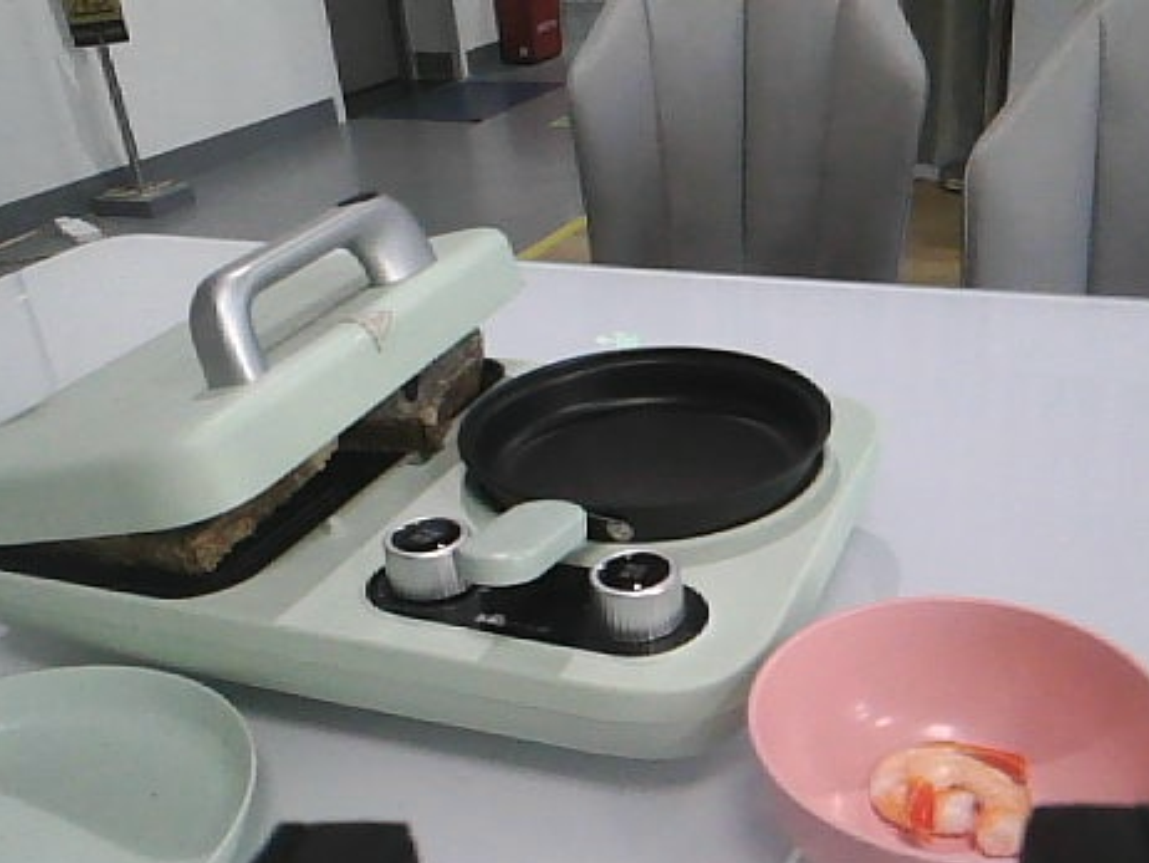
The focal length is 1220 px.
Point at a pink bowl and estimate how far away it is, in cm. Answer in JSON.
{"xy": [881, 677], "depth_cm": 43.5}
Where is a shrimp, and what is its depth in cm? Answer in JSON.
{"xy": [936, 789], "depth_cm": 40.7}
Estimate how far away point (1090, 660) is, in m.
0.415
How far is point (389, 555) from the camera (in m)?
0.450
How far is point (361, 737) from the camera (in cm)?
48.3
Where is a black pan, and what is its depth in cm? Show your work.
Position in the image: (672, 441)
Edge pixels: (461, 454), (826, 434)
Size in the image = √((826 - 461)² + (454 - 434)²) = 366 px
Real size ≈ 15.7 cm
Depth = focal length · real size / size in the image = 1220 · 15.7 / 366 = 52.3 cm
